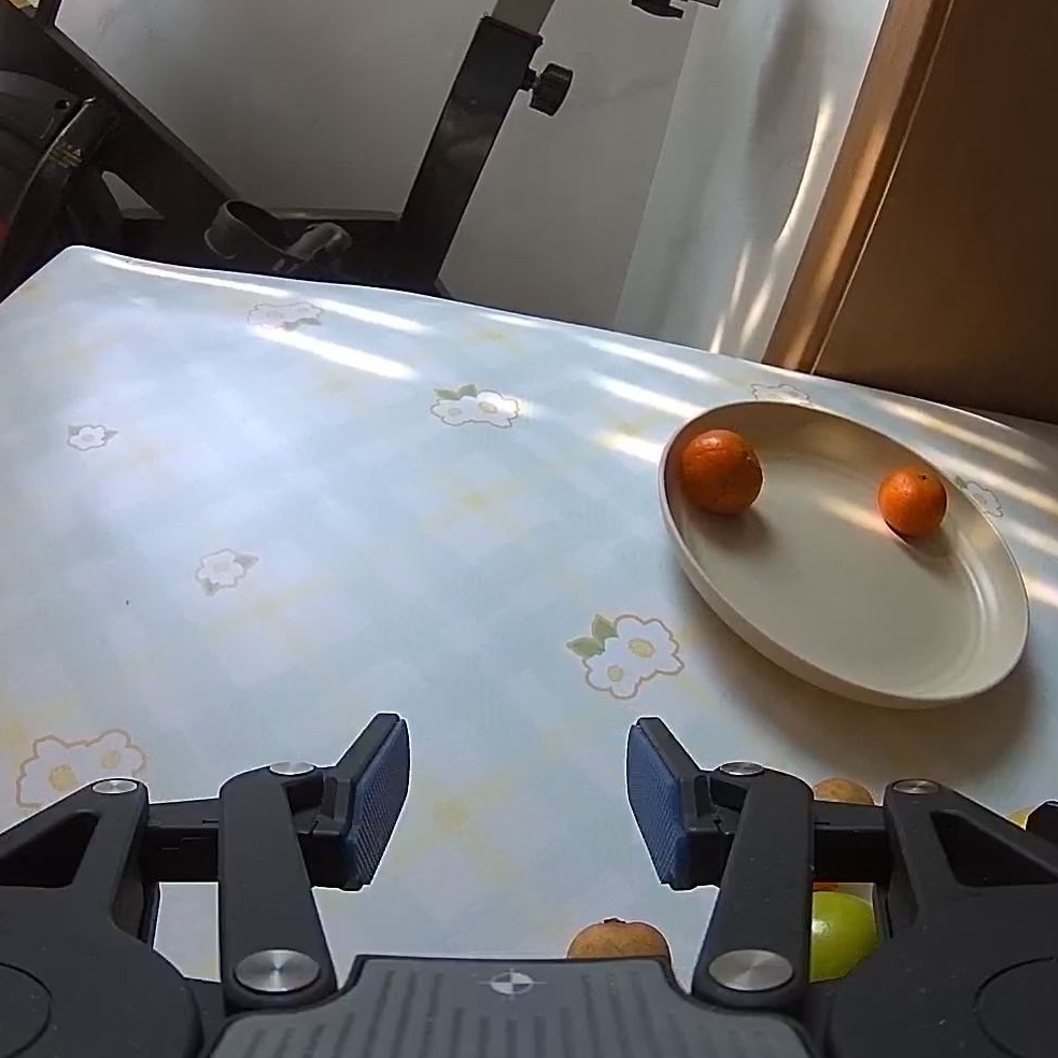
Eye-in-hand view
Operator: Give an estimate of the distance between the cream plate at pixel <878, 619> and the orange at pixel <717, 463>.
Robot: 4.2 inches
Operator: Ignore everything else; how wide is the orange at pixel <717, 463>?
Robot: 1.5 inches
